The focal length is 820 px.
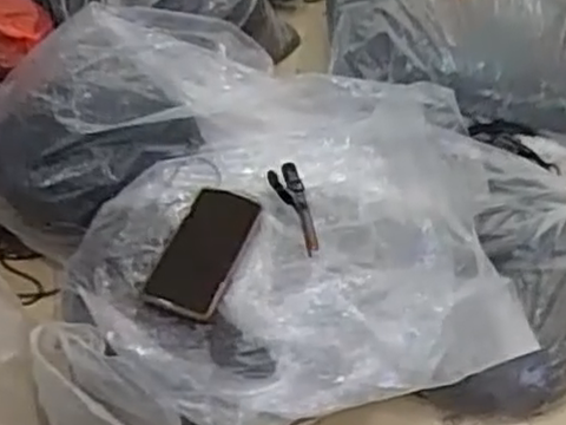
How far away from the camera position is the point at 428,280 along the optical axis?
2.757 ft

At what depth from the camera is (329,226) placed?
0.91 metres

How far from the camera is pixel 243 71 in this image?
110.5 centimetres

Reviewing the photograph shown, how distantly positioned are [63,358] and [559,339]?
572mm

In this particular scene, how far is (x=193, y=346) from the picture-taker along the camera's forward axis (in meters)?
0.81

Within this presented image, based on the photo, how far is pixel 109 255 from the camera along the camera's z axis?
2.833ft

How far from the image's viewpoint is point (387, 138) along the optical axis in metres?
1.04

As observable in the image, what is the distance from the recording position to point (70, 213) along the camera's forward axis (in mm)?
999

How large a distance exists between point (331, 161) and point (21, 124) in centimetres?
38.5

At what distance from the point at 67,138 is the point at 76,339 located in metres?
0.28

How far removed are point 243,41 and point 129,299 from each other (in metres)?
0.51

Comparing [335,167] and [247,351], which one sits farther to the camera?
[335,167]

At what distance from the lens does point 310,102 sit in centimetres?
107.9

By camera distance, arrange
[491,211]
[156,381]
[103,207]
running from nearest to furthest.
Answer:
[156,381], [103,207], [491,211]

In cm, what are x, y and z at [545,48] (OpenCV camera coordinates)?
(41.2, -25.6, 127.3)

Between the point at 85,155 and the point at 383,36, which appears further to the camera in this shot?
the point at 383,36

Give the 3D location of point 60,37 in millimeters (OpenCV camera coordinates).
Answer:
(-298, -235, 1097)

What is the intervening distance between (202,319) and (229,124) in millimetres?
307

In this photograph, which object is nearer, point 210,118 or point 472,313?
point 472,313

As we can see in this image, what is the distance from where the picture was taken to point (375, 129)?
1032 millimetres

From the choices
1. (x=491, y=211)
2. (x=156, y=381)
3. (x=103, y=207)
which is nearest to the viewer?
(x=156, y=381)

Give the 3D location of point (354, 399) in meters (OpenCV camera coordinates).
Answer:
(0.071, 0.185, 0.811)

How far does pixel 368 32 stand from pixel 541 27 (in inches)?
11.84
